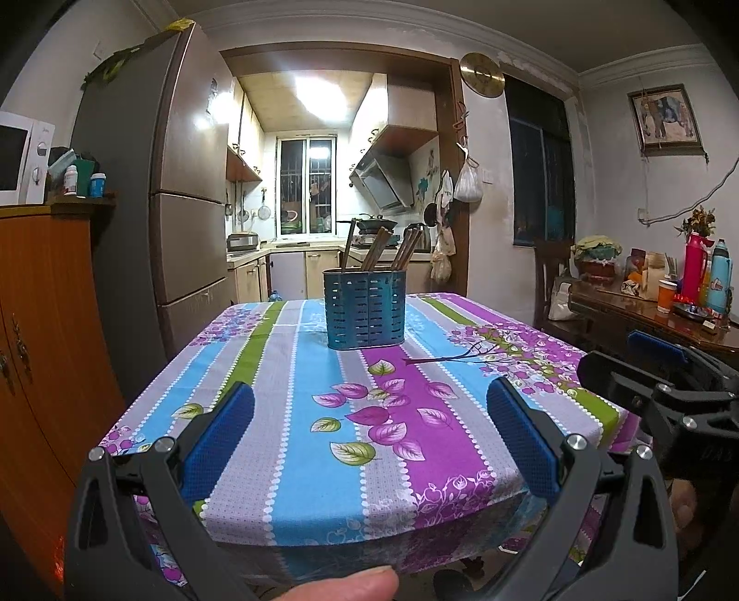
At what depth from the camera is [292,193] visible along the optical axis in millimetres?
3372

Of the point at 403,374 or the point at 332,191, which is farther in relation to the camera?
the point at 332,191

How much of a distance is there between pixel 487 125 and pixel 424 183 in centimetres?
73.3

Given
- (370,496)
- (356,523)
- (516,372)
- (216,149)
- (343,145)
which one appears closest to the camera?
(356,523)

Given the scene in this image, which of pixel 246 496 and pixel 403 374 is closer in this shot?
pixel 246 496

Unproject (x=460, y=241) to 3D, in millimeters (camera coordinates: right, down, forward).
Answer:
(534, -379, 1593)

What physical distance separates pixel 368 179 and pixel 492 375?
105.31 inches

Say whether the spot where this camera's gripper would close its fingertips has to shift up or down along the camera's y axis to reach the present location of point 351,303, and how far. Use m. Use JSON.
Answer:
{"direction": "up", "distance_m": 0.038}

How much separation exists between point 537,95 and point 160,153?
252.3 cm

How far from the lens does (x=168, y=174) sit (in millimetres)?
646

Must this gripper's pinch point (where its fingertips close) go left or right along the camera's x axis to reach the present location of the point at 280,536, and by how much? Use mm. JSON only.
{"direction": "left", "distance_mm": 71}

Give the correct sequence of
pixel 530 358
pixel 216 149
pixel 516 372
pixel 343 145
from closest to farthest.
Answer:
pixel 516 372 → pixel 530 358 → pixel 216 149 → pixel 343 145

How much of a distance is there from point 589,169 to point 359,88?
2.15 meters

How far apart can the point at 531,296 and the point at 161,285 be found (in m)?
2.07

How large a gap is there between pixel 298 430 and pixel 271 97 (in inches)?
114.20

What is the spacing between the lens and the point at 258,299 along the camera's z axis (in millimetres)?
2243

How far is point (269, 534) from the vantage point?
0.16 m

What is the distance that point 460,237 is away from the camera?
1588mm

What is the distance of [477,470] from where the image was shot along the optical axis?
0.707 ft

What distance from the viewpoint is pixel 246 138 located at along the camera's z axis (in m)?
2.12

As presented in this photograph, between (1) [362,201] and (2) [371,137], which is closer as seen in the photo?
(2) [371,137]

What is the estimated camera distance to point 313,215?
11.558ft

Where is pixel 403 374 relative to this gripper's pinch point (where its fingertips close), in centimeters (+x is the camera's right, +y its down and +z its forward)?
(4.9, 6.7, 28.1)

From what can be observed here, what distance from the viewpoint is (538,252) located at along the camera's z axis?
5.505ft

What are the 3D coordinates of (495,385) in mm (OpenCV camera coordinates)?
(50, 32, 103)

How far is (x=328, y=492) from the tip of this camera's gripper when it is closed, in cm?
14.7

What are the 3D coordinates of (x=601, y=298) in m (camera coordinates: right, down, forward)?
(0.883, -0.028, 0.818)
